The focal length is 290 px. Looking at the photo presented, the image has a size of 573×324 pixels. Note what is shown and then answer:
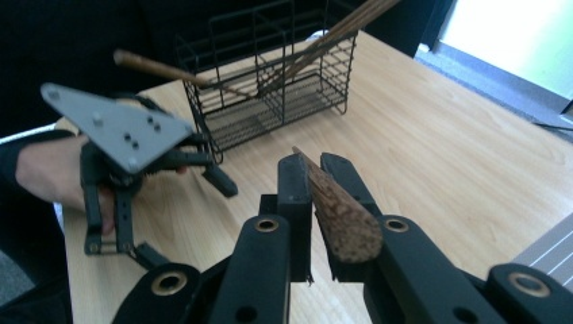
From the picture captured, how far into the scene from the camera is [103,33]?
103.2 centimetres

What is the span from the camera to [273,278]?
0.183 feet

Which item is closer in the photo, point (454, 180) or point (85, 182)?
point (85, 182)

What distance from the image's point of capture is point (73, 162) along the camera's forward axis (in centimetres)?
24.9

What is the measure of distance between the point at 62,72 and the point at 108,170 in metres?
1.070

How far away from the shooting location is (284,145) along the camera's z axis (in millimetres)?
403

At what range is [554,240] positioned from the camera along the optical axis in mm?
299

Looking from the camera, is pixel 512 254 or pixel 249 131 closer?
pixel 512 254

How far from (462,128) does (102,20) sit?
1.156 meters

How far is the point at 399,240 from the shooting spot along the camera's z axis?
0.066m

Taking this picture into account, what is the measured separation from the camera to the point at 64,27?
37.59 inches

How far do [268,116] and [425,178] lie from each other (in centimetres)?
23.0

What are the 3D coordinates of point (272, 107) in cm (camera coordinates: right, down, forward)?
(-2.1, -8.3, 45.2)

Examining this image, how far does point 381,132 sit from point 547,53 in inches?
58.84

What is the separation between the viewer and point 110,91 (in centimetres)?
115.4

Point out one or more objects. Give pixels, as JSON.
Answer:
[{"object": "black wire basket", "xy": [284, 87]}, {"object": "brown wooden stick", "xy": [341, 219]}]

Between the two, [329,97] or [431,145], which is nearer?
[431,145]

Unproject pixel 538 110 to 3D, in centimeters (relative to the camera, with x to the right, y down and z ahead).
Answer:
(121.6, -24.8, 140.3)
